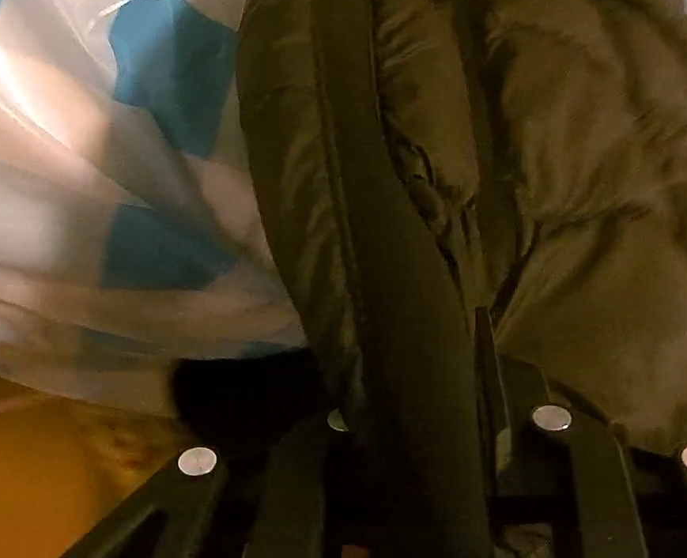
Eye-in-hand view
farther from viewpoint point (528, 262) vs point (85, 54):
point (528, 262)
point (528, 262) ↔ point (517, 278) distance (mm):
8
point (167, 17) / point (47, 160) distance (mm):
65
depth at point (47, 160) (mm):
143
